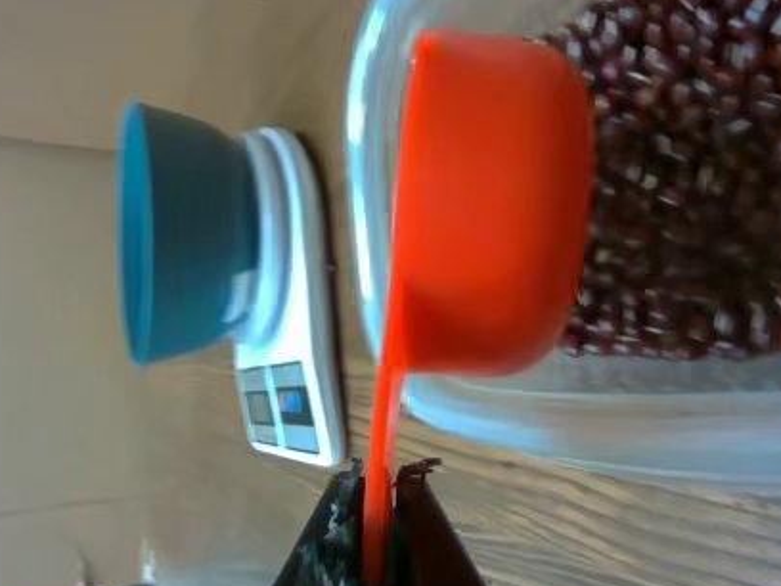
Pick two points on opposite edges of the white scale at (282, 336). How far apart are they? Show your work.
Real size ≈ 21.1 cm
Edges: (267, 128), (294, 458)
Apparent size = √((294 - 267)² + (458 - 128)²) = 331 px
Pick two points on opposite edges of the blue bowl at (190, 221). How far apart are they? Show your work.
Real size ≈ 13.9 cm
Edges: (188, 117), (188, 351)
Apparent size = 351 - 117 = 234 px
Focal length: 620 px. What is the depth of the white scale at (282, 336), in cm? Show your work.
Depth = focal length × real size / apparent size = 620 × 21.1 / 331 = 39.5 cm
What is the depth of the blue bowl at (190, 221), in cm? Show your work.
Depth = focal length × real size / apparent size = 620 × 13.9 / 234 = 36.8 cm
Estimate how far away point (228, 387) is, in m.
0.590
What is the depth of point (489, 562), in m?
0.245
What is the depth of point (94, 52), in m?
0.743
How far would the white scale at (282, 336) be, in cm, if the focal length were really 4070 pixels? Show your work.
Depth = focal length × real size / apparent size = 4070 × 21.1 / 331 = 259.4 cm
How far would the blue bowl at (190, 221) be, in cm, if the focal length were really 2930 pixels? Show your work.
Depth = focal length × real size / apparent size = 2930 × 13.9 / 234 = 174.0 cm
